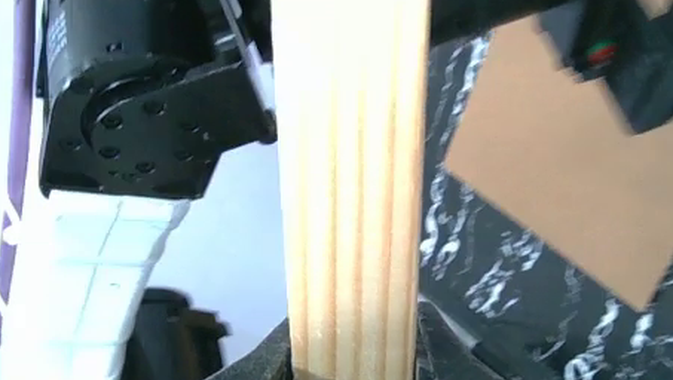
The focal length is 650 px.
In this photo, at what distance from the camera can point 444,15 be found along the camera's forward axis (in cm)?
23.2

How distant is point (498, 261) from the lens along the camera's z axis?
0.659 m

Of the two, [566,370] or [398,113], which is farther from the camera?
[566,370]

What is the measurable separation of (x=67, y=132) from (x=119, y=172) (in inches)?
0.95

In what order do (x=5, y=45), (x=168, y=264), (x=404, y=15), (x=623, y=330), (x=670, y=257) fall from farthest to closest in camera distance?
(x=168, y=264)
(x=5, y=45)
(x=623, y=330)
(x=670, y=257)
(x=404, y=15)

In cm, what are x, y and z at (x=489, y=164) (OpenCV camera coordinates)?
(16.5, -2.7, 68.3)

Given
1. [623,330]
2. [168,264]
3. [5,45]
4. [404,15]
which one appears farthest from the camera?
[168,264]

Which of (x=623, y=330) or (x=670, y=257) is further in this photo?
(x=623, y=330)

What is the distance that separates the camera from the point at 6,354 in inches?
12.78

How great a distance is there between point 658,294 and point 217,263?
0.542 m

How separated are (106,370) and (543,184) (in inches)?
16.97

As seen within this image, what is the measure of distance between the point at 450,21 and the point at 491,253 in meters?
0.470

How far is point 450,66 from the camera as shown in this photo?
29.87 inches

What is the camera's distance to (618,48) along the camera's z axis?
0.248 meters

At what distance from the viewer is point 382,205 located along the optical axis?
89mm

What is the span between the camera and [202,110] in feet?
0.731

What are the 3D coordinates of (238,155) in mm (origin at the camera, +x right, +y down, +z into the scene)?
(-118, -41, 812)

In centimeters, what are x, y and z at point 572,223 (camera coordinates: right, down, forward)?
(21.9, 3.1, 57.7)

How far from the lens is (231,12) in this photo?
0.204m

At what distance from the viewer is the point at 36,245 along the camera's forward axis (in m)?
0.272

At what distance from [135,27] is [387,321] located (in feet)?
0.498

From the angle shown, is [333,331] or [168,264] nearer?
[333,331]

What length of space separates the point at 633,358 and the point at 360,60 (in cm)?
51.7
